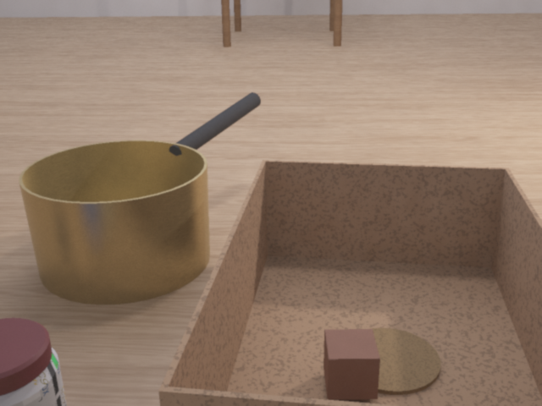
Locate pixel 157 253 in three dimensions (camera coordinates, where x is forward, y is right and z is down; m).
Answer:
(0.628, -0.115, 0.051)

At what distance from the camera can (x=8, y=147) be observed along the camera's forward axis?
1124mm

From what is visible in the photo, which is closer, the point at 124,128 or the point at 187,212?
the point at 187,212

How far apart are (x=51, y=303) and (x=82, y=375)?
0.13m

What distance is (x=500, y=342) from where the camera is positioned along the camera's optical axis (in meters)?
0.56

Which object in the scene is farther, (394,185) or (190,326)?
(394,185)

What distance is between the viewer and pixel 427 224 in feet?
2.23

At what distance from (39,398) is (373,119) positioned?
1004mm

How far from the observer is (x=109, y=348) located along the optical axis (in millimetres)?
566

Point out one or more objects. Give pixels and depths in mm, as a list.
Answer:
- cube (351, 364): 475 mm

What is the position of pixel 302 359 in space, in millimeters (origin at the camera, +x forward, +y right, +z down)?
(543, 28, 138)

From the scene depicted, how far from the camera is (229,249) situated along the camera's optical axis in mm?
491

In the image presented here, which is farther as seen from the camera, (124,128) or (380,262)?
(124,128)

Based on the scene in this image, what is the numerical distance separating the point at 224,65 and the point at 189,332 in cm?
152.2

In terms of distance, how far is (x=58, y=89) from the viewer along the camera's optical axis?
1.56 metres

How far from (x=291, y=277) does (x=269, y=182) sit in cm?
10.7

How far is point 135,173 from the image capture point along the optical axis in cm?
78.3

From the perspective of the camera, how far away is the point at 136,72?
5.733 feet
